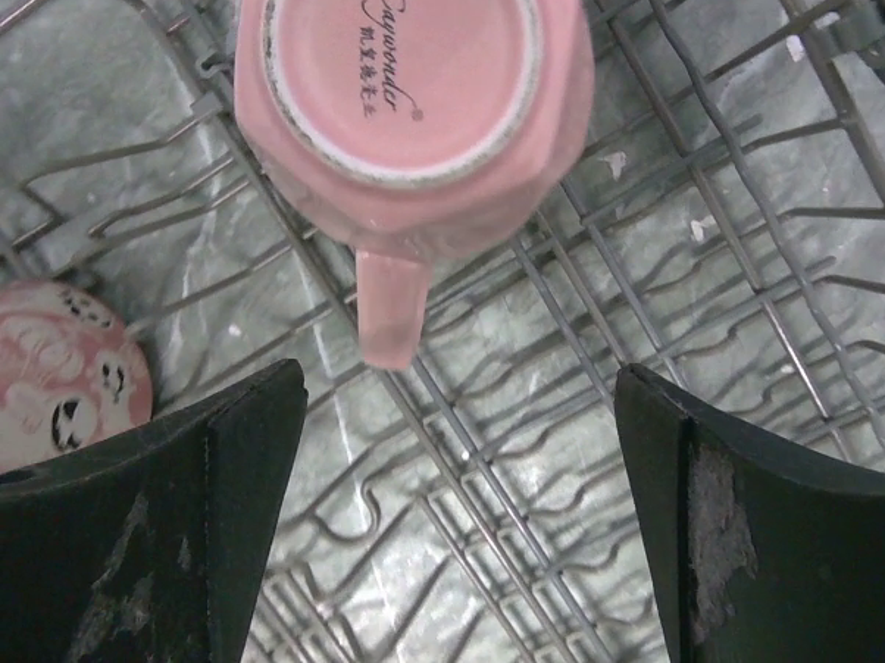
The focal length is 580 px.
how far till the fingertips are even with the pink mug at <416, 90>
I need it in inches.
roughly 0.4 inches

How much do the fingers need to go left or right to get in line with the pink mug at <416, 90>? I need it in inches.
left 0.3 inches

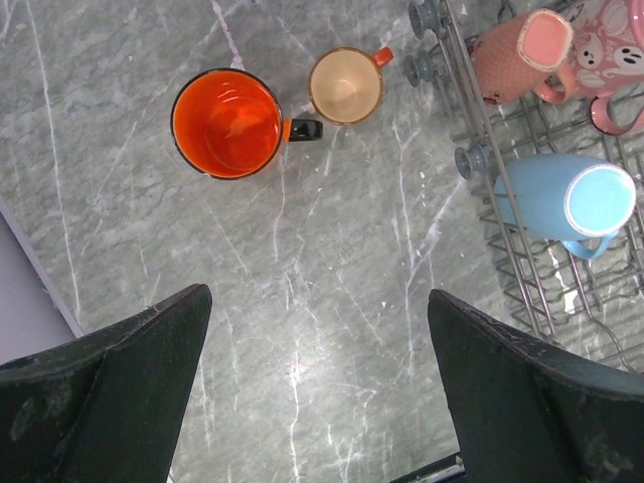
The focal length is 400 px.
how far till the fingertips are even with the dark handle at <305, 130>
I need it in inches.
roughly 8.0 inches

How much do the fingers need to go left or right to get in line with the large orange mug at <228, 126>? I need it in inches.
left 3.8 inches

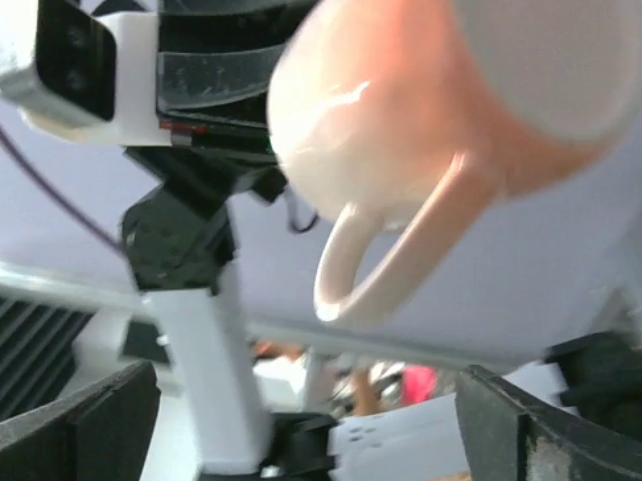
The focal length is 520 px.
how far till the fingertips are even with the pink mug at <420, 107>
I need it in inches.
roughly 1.5 inches

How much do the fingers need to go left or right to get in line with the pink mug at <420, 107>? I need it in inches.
right 1.0 inches

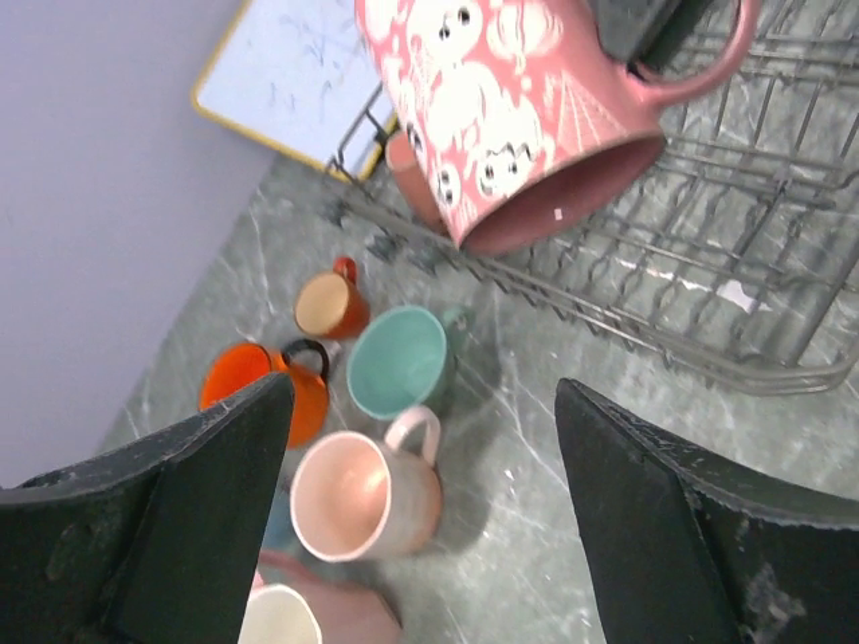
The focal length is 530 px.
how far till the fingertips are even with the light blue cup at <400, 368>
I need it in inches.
roughly 7.6 inches

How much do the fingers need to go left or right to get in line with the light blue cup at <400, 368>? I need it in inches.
left 1.1 inches

